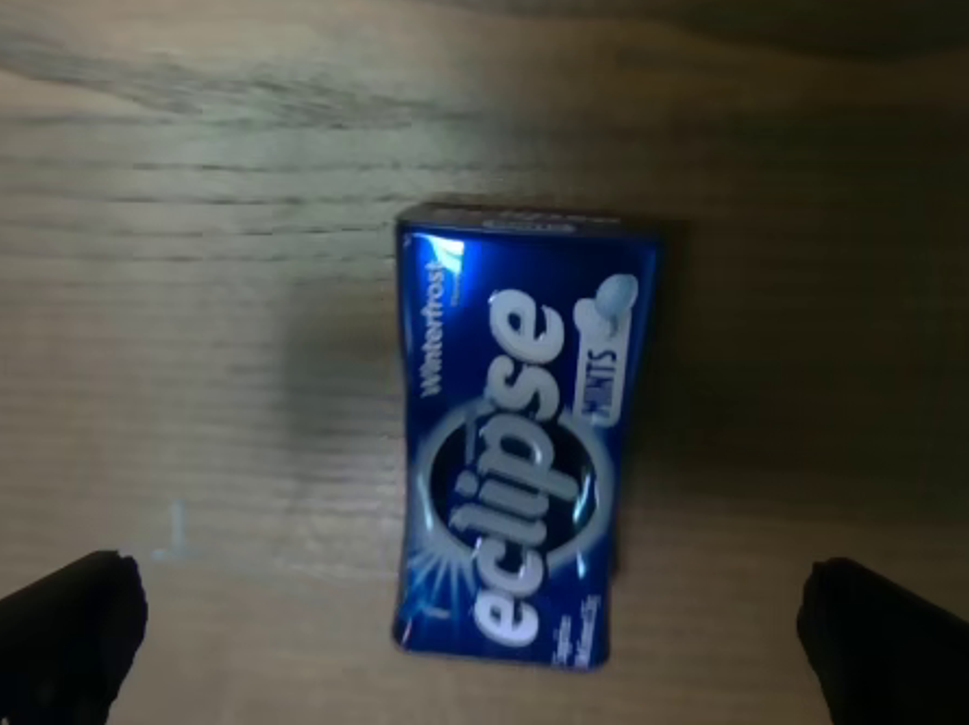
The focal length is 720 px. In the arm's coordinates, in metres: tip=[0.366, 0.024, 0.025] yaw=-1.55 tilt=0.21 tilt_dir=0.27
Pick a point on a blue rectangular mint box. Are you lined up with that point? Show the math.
Blue rectangular mint box: at (521, 460)
Where the gripper would land: (485, 502)
Offset right in the picture ~ 0.006 m
Offset up in the picture ~ 0.008 m
Picture right, in the arm's axes = (cos(yaw), sin(yaw)) = (cos(-1.55), sin(-1.55)) = (0.021, -1.000)
Picture up, in the arm's axes = (-sin(yaw), cos(yaw)) = (1.000, 0.021)
Move = offset right * picture right + offset up * picture up = 0.006 * (0.021, -1.000) + 0.008 * (1.000, 0.021) = (0.008, -0.006) m
Target = tip + move = (0.366, 0.024) + (0.008, -0.006) = (0.374, 0.018) m
Length of the move = sqrt(0.008**2 + (-0.006)**2) = 0.010 m
Lined up (within 0.02 m)? 0.010 < 0.02, so yes
